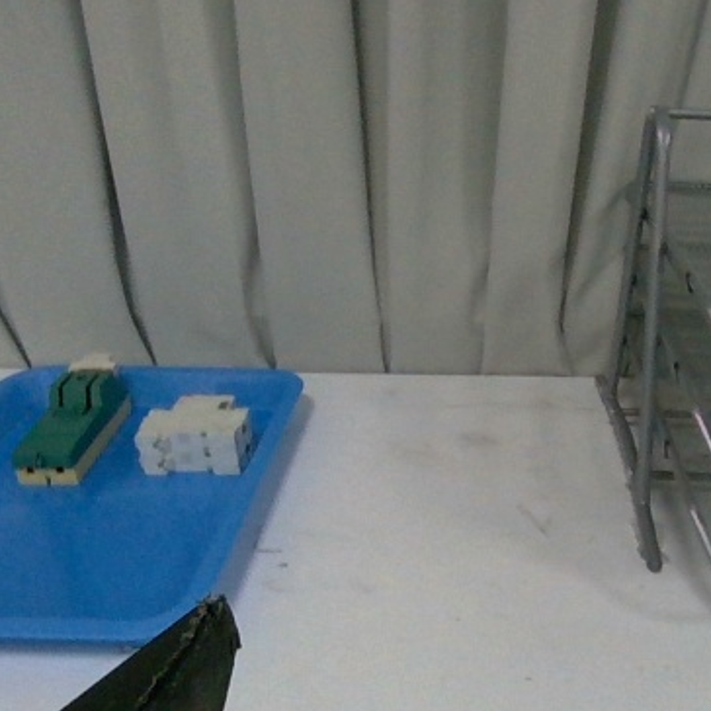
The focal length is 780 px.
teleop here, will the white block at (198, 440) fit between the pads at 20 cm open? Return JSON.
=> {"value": true}
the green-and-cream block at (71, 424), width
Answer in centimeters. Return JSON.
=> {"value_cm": 5.4}
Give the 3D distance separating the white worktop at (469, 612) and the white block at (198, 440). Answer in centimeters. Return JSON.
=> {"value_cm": 25.1}
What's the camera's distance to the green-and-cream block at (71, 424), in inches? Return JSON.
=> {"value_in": 23.5}
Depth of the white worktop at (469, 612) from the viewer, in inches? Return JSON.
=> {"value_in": 18.7}
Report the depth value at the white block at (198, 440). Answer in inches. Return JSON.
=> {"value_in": 22.8}
